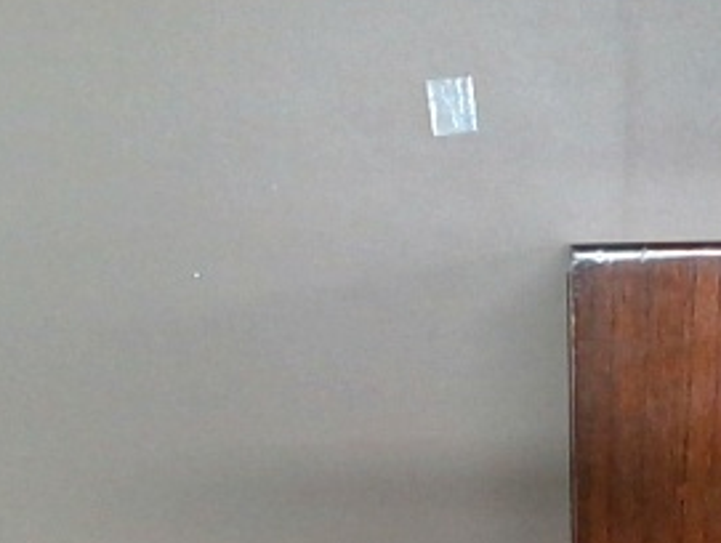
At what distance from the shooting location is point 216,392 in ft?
1.927

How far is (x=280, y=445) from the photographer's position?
582mm

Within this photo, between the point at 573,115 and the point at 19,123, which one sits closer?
the point at 573,115

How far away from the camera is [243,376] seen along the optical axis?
58.5 centimetres

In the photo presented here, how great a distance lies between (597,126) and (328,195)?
0.149 meters

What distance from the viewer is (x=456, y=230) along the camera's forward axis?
0.561 m

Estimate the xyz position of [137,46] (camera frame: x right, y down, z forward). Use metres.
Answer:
(-0.115, -0.118, 0.587)

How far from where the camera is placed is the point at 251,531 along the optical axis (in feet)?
1.926

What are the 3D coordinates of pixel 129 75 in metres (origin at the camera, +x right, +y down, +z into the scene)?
(-0.120, -0.103, 0.588)

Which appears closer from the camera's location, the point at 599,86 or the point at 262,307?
the point at 599,86

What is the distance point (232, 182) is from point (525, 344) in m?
0.180

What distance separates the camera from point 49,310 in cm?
60.3

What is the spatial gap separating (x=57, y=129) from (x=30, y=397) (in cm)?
14.8

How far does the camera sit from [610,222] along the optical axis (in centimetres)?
54.6

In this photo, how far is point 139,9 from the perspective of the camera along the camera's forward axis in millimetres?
585

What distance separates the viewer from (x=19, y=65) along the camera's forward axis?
1.964ft

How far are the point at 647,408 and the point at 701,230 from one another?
224mm

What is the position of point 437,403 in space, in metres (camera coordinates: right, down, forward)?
(0.043, 0.072, 0.566)

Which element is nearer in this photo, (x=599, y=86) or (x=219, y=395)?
(x=599, y=86)

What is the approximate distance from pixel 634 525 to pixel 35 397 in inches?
14.89

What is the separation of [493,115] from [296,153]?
107 mm
